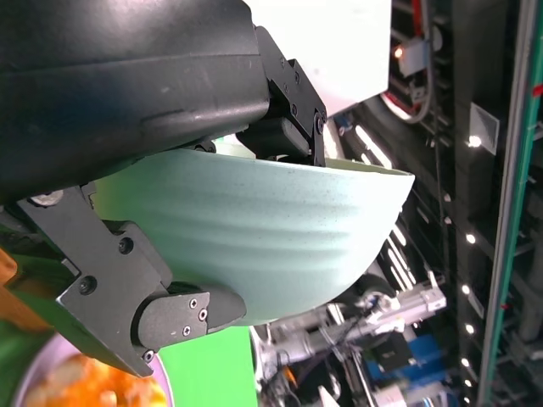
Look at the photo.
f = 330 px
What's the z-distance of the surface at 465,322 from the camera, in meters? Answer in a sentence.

In this image, the depth of the surface at 465,322 is roughly 5.748 m.

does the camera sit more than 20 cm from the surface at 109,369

Yep

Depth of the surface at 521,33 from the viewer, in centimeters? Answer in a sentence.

The depth of the surface at 521,33 is 261.5 cm.

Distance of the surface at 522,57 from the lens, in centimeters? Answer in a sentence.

The surface at 522,57 sits 270.4 cm from the camera.

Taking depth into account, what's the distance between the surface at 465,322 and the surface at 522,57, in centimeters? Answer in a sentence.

The distance of the surface at 465,322 from the surface at 522,57 is about 467.1 cm.

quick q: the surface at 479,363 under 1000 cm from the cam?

Yep

